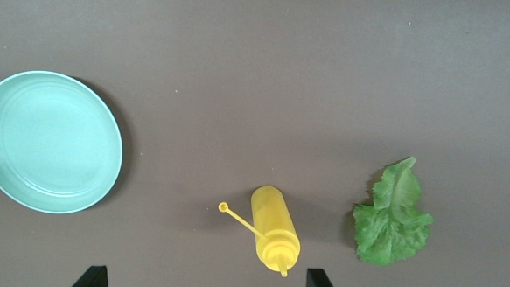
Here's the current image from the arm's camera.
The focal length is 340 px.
Prompt: If the gripper's shell got scuffed by the leaf near 390,227, which side, left or right in the camera's view, would the scuff least likely be on? Answer in JSON.
Response: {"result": "left"}

Prompt: Reading this photo left to right like a line of text, which comes first, the yellow squeeze bottle near 277,243 or the leaf near 390,227? Answer in JSON.
Response: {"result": "the yellow squeeze bottle"}

Prompt: If you swept your gaze across the photo from one side edge to the other, which edge, right or left, should you start from to reach the mint-green plate near 48,137 as early as possible? Answer in JSON.
Response: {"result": "left"}

